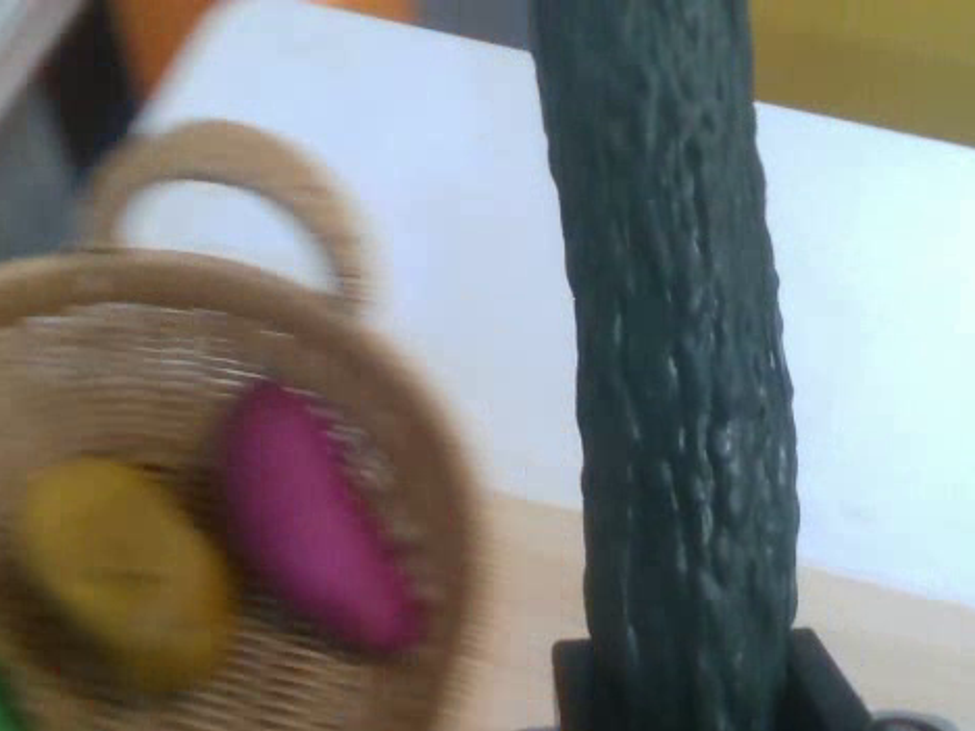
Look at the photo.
From what you can see, is the purple sweet potato @ (305, 532) narrow enough to fit between fingers opened to 0.09 meters?
Options: Yes | No
Answer:
Yes
With the purple sweet potato @ (305, 532) as the goal, is the required motion of the yellow potato @ (107, 542) to the left or to the right in the image?
Options: right | left
Answer:
right
With an aperture of 0.08 meters, is the gripper wide enough for the yellow potato @ (107, 542)?
Options: Yes | No
Answer:
Yes
